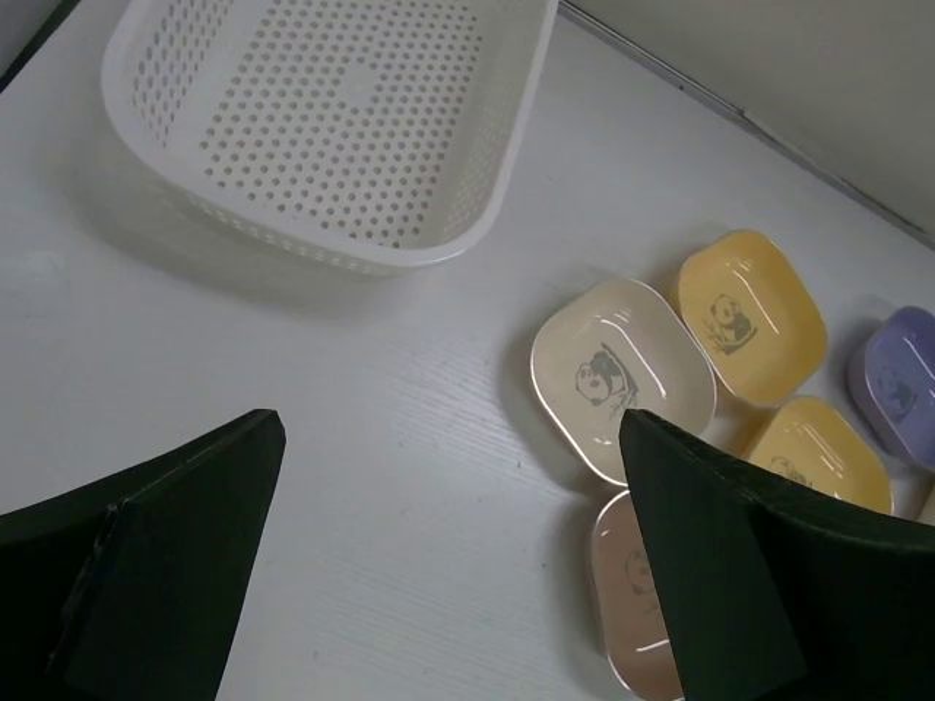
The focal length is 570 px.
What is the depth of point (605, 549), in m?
0.42
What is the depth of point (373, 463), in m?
0.39
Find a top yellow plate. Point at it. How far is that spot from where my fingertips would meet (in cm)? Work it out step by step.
Where the fingertips would meet: at (449, 421), depth ≈ 14.9 cm
Top yellow plate: at (748, 307), depth ≈ 52.6 cm
Ahead = object depth − fingertip depth = 52.6 − 14.9 = 37.7 cm
Right of the fingertips ≈ 26.2 cm
Down from the fingertips ≈ -6.4 cm
Straight-line distance = √(ahead² + right² + down²) = √(37.7² + 26.2² + (-6.4)²) = 46.4 cm
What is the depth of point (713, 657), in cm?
9.6
